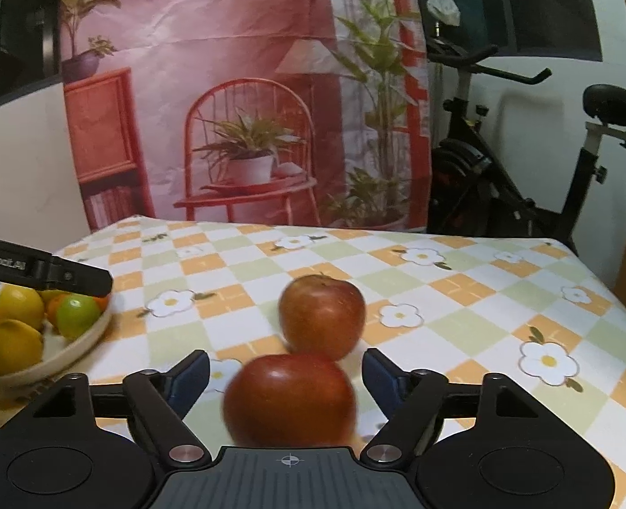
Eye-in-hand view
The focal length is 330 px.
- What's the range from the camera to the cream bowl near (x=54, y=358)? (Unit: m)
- Its depth is about 0.20 m.
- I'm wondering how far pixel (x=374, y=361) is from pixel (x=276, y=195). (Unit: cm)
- approx 99 cm
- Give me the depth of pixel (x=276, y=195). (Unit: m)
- Pixel (x=276, y=195) sits about 1.06 m away.
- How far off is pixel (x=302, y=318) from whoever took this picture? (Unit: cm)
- Somewhere near 22 cm.
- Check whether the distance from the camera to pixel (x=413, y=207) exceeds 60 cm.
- yes
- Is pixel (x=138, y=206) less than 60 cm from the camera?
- no
